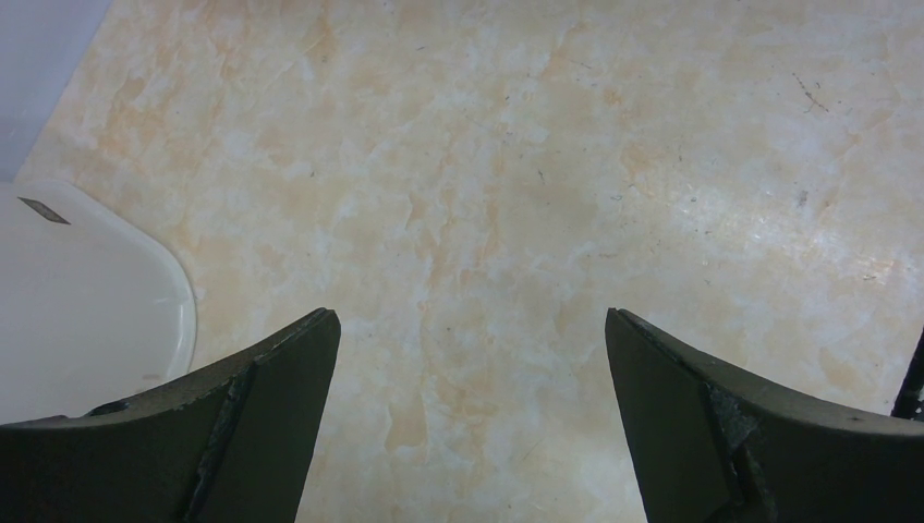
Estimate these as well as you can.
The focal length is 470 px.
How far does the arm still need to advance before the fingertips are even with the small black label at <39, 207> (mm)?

183 mm in the pointing direction.

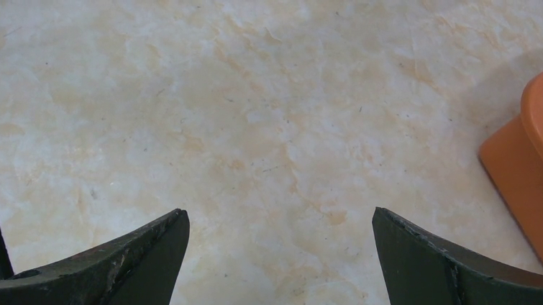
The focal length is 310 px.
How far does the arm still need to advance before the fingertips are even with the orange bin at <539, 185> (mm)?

93 mm in the pointing direction.

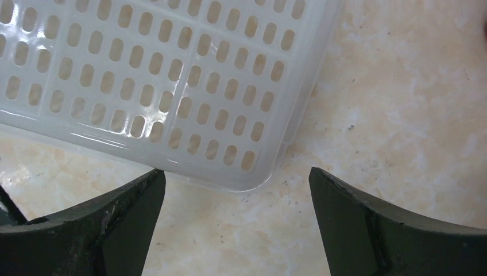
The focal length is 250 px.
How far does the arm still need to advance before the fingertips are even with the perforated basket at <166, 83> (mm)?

94 mm in the pointing direction.

